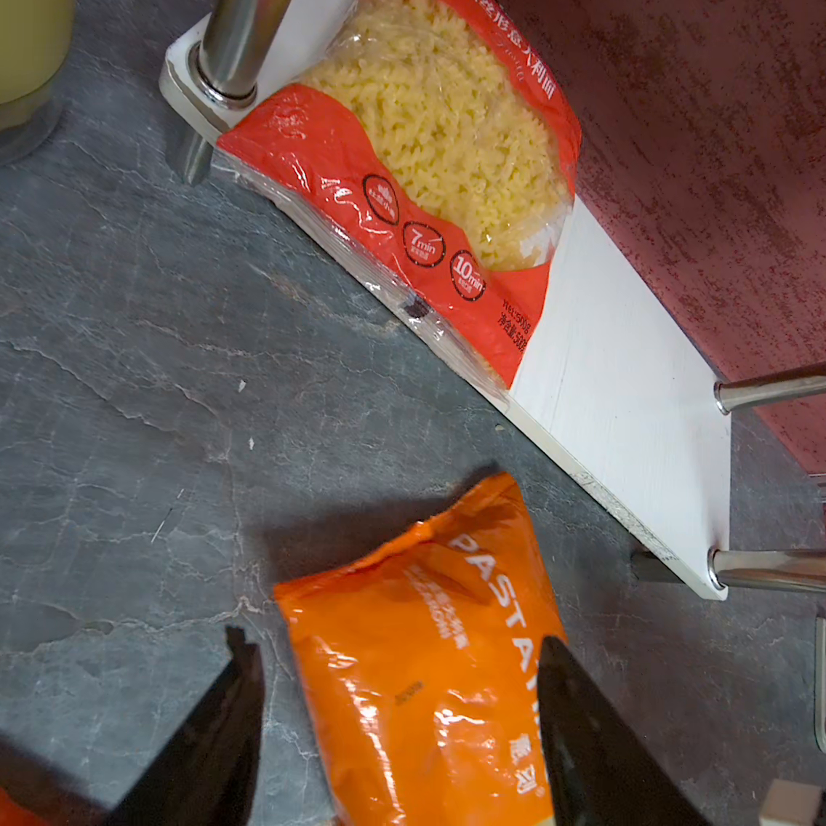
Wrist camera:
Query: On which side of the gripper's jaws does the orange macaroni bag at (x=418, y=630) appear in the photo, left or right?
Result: right
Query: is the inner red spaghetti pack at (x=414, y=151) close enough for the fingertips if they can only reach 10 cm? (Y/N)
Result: N
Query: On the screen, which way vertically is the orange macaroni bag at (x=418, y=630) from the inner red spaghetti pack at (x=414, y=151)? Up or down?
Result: down
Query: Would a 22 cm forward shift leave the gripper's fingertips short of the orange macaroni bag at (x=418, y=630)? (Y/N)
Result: N
